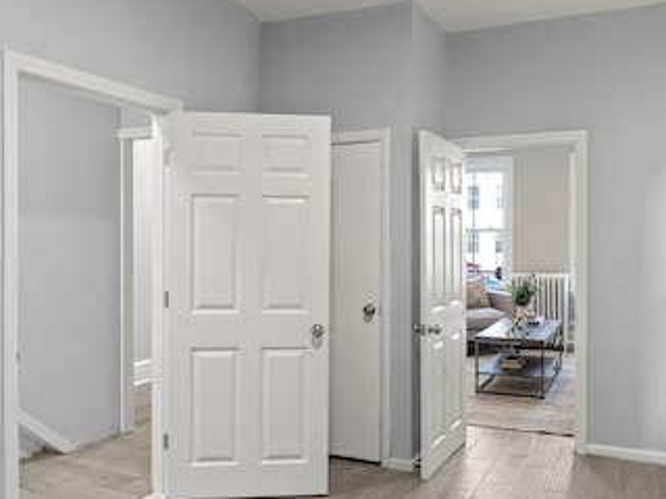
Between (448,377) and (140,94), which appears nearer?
(140,94)

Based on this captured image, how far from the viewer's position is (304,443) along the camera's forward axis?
11.3 feet

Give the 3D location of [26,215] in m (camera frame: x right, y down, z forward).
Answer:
(-1.90, -0.22, 4.24)

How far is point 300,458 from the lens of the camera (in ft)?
11.3

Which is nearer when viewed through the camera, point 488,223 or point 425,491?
point 425,491

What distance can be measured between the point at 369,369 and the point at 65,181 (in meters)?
2.38

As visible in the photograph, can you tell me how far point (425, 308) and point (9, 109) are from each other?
2263 millimetres

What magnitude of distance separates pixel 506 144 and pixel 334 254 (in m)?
1.38

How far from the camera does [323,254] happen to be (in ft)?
11.4

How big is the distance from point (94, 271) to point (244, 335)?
65.7 inches

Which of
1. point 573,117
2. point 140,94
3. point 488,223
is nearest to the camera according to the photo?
point 140,94

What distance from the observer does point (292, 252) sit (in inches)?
137

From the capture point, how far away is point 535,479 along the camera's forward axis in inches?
137

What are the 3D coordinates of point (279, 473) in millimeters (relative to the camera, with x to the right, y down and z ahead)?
(-266, 1204, 3425)

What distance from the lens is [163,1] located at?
3395mm

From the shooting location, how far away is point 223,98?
3874mm

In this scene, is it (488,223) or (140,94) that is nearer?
(140,94)

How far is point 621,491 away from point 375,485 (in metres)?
1.35

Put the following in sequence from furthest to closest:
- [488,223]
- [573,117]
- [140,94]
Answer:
[488,223] > [573,117] > [140,94]

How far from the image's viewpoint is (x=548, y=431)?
4.28 metres

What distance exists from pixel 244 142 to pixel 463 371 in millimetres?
2035

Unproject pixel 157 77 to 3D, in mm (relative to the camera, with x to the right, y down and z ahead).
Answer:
(-876, -878, 3353)

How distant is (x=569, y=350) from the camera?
7.05m
